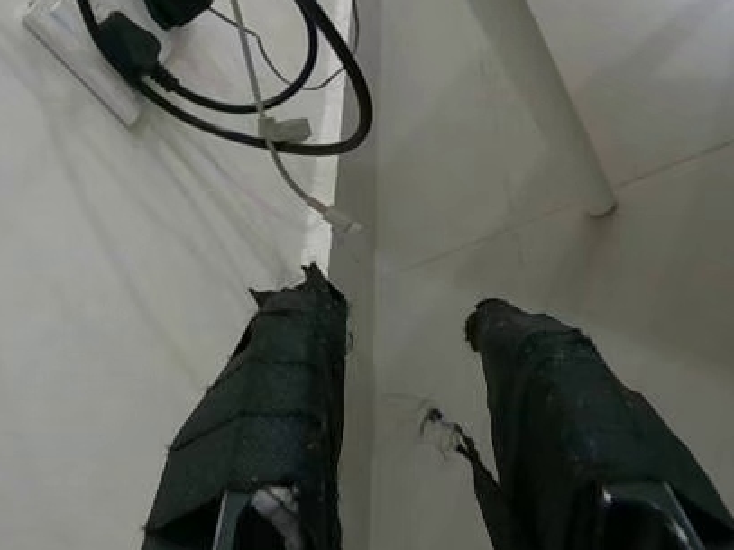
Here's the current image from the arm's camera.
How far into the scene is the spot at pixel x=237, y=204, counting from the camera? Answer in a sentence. Measured from the camera, the spot at pixel x=237, y=204 is 530 mm away.
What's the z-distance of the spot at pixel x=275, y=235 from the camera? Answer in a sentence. Along the camera's viewing axis, the spot at pixel x=275, y=235 is 567 mm out.
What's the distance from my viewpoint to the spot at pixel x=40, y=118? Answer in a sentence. In this image, the depth of the spot at pixel x=40, y=118 is roughly 381 mm.
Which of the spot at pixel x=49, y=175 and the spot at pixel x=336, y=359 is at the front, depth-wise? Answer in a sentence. Out of the spot at pixel x=49, y=175 and the spot at pixel x=336, y=359, closest to the camera is the spot at pixel x=336, y=359.
